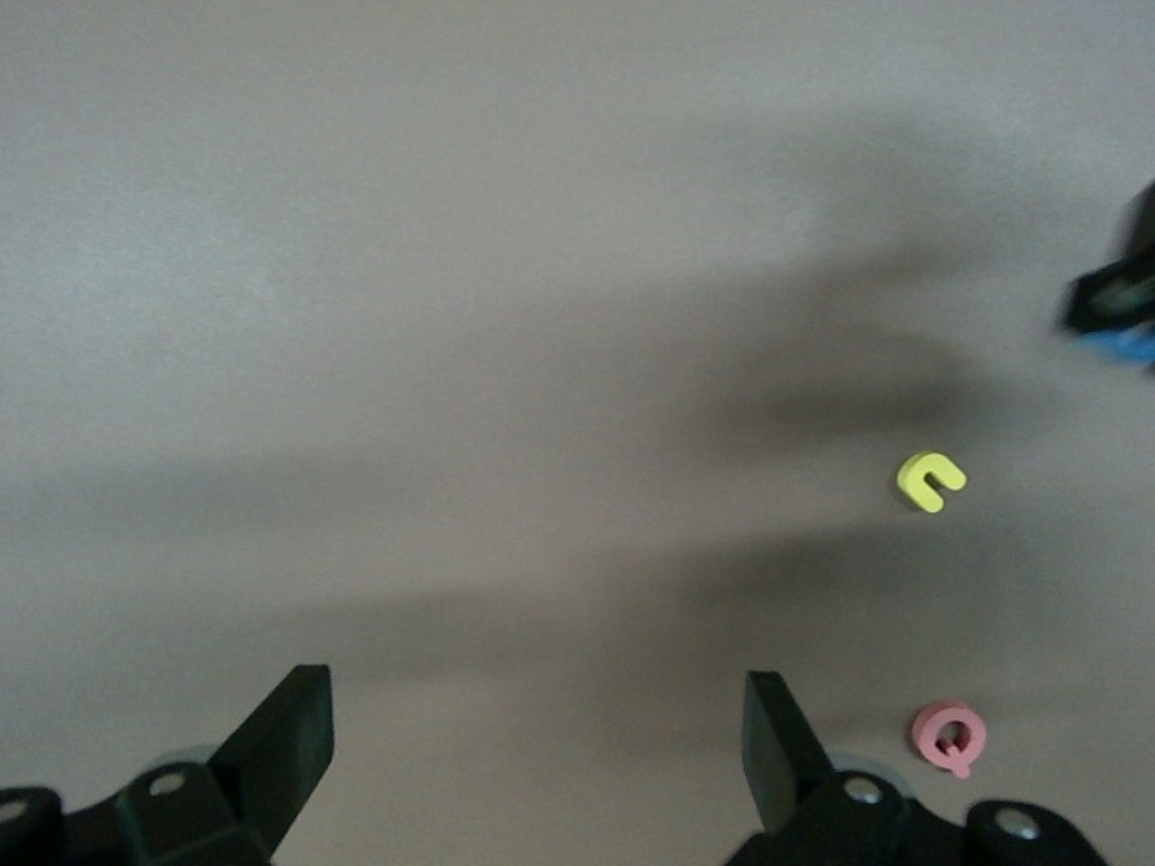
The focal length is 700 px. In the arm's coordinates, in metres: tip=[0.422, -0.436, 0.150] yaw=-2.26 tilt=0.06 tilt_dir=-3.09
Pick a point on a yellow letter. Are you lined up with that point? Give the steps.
Yellow letter: pixel (921, 479)
Going straight down, the gripper lands at: (548, 533)
Error right in the image ≈ 0.168 m
Error up in the image ≈ 0.022 m
Image right, in the arm's axes = (cos(yaw), sin(yaw)) = (cos(-2.26), sin(-2.26)) = (-0.636, -0.772)
Image up, in the arm's axes = (-sin(yaw), cos(yaw)) = (0.772, -0.636)
Move = error right × image right + error up × image up = 0.168 × (-0.636, -0.772) + 0.022 × (0.772, -0.636) = (-0.090, -0.144) m
New position = tip + move = (0.422, -0.436) + (-0.090, -0.144) = (0.332, -0.580) m
Length of the move = √((-0.090)² + (-0.144)²) = 0.170 m
Lined up (within 0.02 m)? 0.170 ≥ 0.02, so no
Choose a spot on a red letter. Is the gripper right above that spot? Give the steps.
Red letter: pixel (951, 737)
Going straight down, the gripper lands at: (548, 533)
Error right in the image ≈ 0.194 m
Error up in the image ≈ -0.108 m
Image right, in the arm's axes = (cos(yaw), sin(yaw)) = (cos(-2.26), sin(-2.26)) = (-0.636, -0.772)
Image up, in the arm's axes = (-sin(yaw), cos(yaw)) = (0.772, -0.636)
Move = error right × image right + error up × image up = 0.194 × (-0.636, -0.772) + (-0.108) × (0.772, -0.636) = (-0.207, -0.081) m
New position = tip + move = (0.422, -0.436) + (-0.207, -0.081) = (0.215, -0.517) m
Length of the move = √((-0.207)² + (-0.081)²) = 0.222 m
Lined up (within 0.02 m)? 0.222 ≥ 0.02, so no
